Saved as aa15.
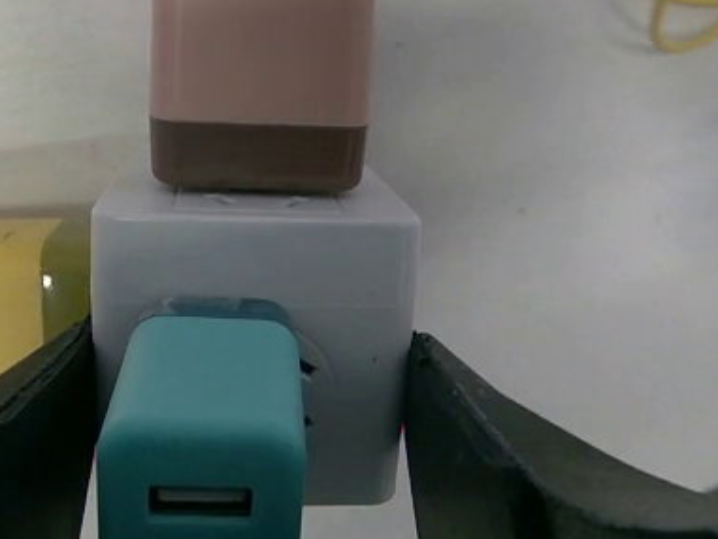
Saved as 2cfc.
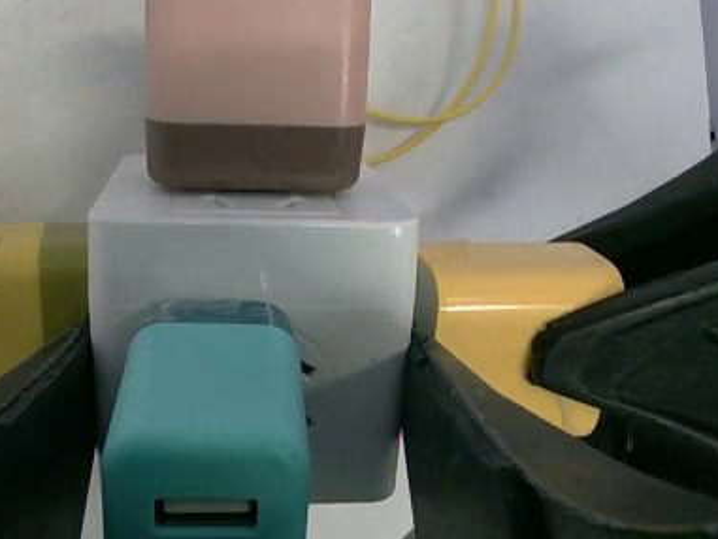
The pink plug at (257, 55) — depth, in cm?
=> about 12.9 cm
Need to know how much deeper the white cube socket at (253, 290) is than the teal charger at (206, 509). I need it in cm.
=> about 3.6 cm
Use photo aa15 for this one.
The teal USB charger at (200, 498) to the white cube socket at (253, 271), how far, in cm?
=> about 4.6 cm
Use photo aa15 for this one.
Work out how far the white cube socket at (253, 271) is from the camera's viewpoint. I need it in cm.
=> about 12.7 cm
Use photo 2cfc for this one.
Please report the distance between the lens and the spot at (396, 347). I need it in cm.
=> about 13.7 cm
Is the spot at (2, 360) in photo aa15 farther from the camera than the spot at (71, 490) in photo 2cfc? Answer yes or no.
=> yes
